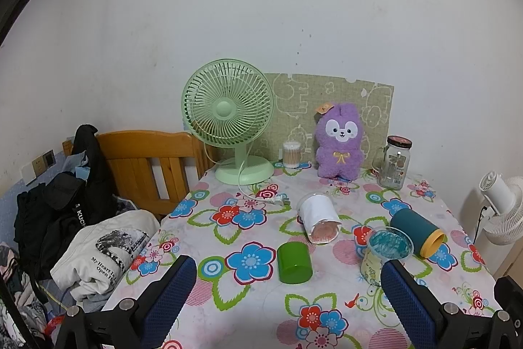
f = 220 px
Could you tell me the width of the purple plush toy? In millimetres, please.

122 mm

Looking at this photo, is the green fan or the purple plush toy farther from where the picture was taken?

the purple plush toy

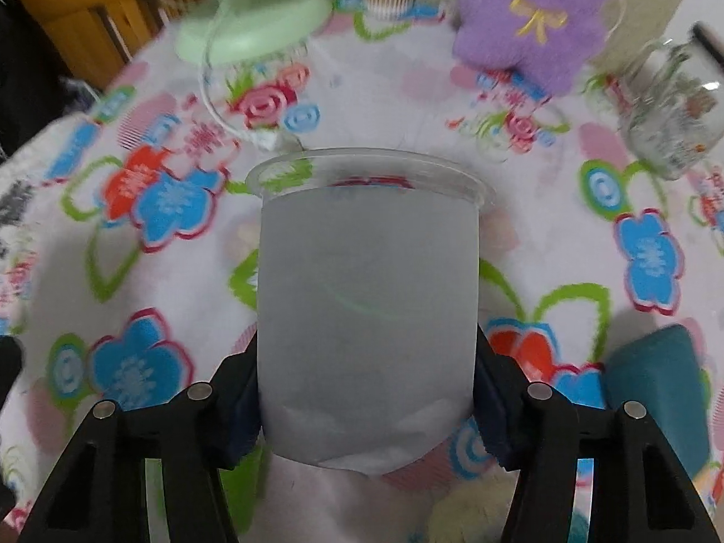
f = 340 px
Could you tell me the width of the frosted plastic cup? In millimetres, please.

57 mm

